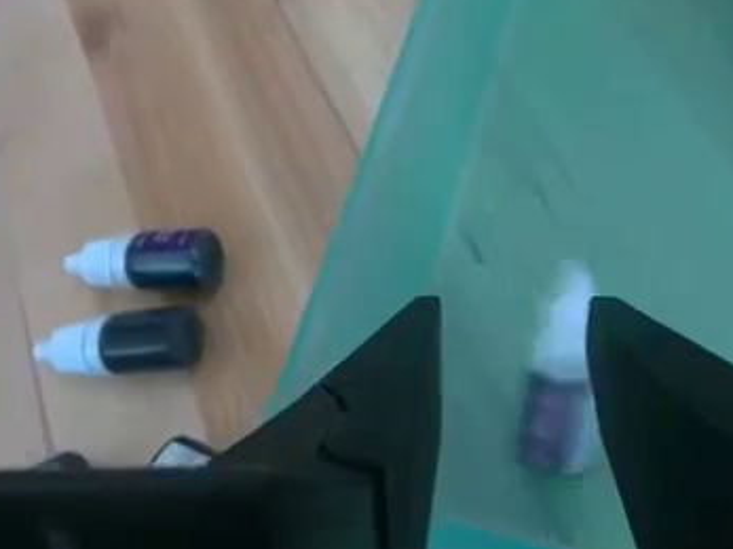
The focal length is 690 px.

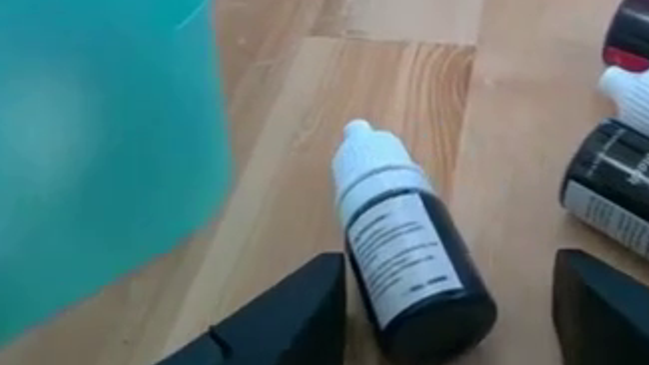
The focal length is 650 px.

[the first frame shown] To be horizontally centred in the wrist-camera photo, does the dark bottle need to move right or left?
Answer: right
